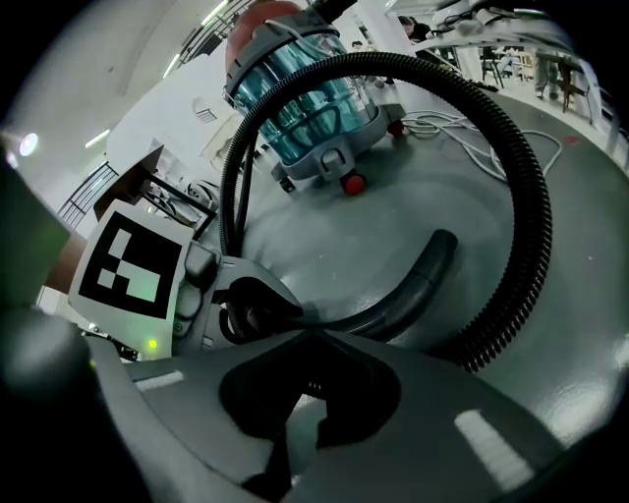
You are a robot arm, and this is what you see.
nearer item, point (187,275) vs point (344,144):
point (187,275)
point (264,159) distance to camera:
157 centimeters
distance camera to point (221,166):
227 centimeters
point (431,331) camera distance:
12 centimeters
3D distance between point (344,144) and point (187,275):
31 centimeters
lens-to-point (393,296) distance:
13 centimeters
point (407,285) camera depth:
13 centimeters
